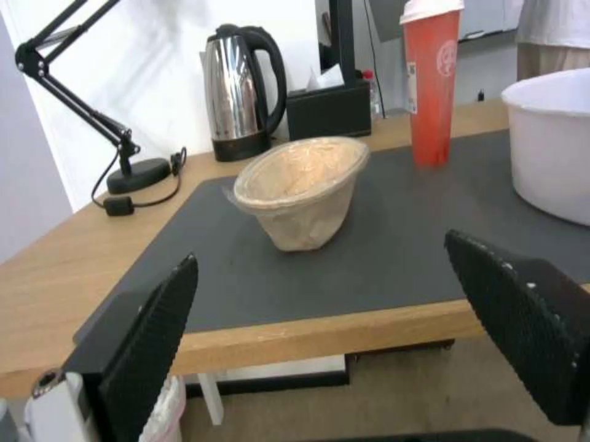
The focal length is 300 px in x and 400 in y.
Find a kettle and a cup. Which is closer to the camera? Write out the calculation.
Kettle: at (243, 124), depth ≈ 73.4 cm
Cup: at (429, 20), depth ≈ 41.5 cm
Comparison: 41.5 < 73.4
Closer: cup
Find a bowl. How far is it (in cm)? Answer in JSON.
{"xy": [308, 166], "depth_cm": 43.8}
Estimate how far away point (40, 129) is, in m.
0.90
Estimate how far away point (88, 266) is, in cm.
41.6
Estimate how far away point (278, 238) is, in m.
0.33
